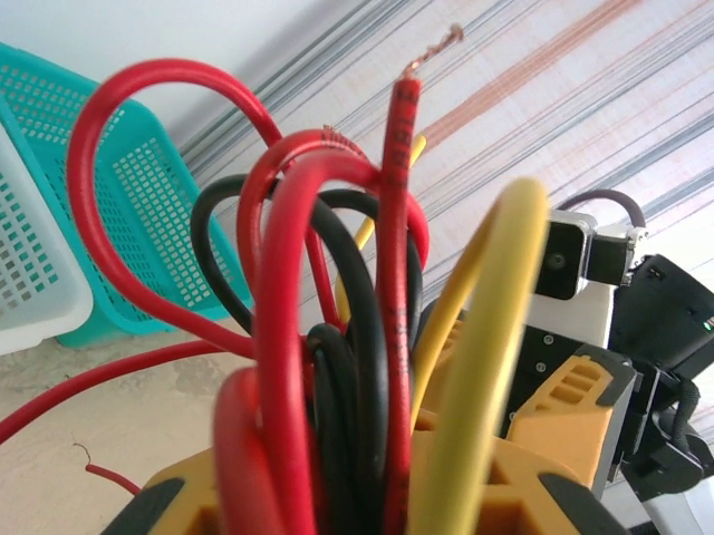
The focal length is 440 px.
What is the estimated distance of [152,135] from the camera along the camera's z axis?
651 mm

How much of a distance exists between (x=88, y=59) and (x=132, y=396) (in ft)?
1.58

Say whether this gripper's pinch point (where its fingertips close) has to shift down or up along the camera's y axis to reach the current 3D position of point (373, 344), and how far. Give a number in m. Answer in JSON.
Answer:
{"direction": "up", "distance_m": 0.022}

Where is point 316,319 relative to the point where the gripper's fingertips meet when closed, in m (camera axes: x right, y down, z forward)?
(-0.068, 0.068, 0.721)

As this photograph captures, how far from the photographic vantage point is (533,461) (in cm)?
6.6

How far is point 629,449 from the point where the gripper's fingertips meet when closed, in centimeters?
17.5

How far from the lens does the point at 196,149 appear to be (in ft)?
2.82

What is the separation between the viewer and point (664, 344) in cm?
25.4

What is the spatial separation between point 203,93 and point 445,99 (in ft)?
1.50

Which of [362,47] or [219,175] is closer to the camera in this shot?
[362,47]

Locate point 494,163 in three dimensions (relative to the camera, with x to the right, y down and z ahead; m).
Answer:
(0.239, -0.171, 0.729)

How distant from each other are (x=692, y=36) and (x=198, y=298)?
83.2 centimetres

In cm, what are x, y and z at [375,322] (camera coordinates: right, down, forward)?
(0.4, 0.9, 6.7)

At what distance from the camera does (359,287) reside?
0.227 feet

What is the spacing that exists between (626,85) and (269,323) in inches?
32.00

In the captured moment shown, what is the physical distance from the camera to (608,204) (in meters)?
0.69

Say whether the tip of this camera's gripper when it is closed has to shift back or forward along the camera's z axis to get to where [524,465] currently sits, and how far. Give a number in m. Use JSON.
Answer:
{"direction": "back", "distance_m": 0.029}

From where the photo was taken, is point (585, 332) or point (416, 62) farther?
point (416, 62)

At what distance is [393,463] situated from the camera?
66 mm

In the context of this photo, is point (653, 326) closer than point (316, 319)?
Yes

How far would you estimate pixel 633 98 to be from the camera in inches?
26.46

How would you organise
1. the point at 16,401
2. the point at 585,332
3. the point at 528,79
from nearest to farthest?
the point at 585,332, the point at 16,401, the point at 528,79

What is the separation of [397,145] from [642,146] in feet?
2.51

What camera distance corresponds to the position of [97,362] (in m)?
0.47

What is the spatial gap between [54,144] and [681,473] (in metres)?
0.74

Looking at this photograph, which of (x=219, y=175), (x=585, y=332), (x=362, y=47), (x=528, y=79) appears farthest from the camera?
(x=219, y=175)

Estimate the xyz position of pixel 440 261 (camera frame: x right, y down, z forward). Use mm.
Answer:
(153, -6, 759)
